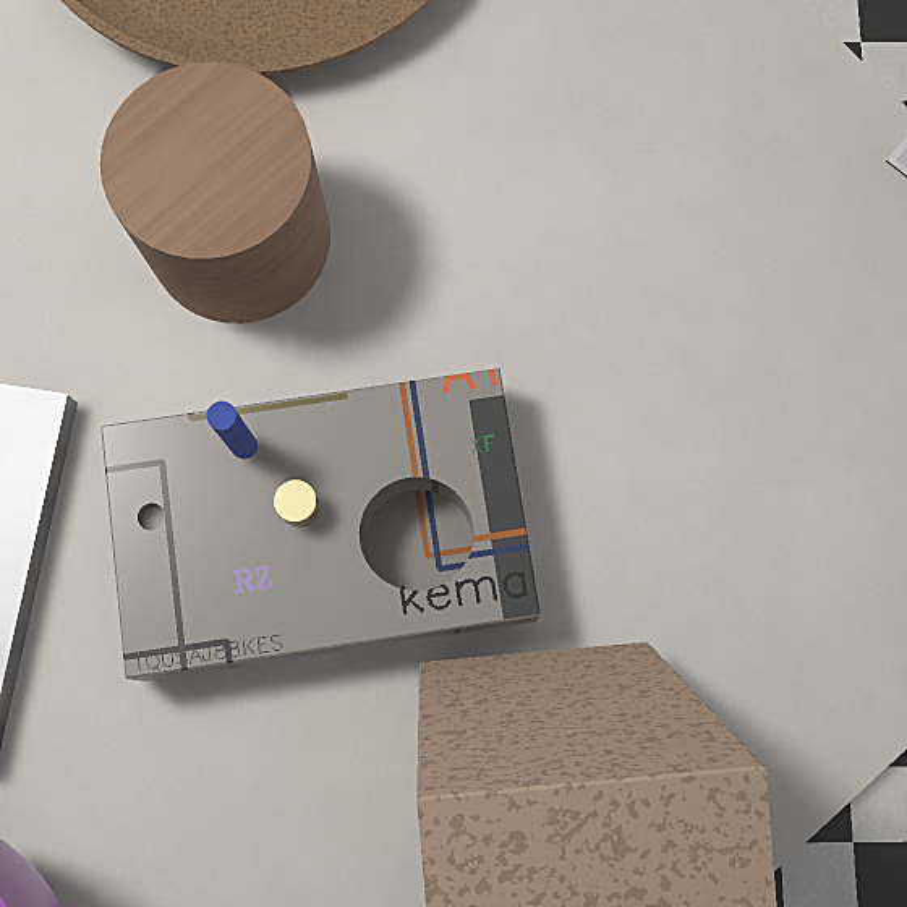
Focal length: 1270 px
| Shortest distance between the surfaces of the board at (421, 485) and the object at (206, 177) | 2.7 cm |
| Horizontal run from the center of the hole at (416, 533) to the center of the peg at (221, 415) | 4.7 cm |
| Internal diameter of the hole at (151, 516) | 0.7 cm |
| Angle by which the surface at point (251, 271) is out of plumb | 0° |
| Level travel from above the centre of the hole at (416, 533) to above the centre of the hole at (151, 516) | 6.3 cm |
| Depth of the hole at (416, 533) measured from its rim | 1.8 cm |
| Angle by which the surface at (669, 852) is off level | 14° |
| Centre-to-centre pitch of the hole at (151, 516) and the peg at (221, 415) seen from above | 2.8 cm |
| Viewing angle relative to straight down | 12° |
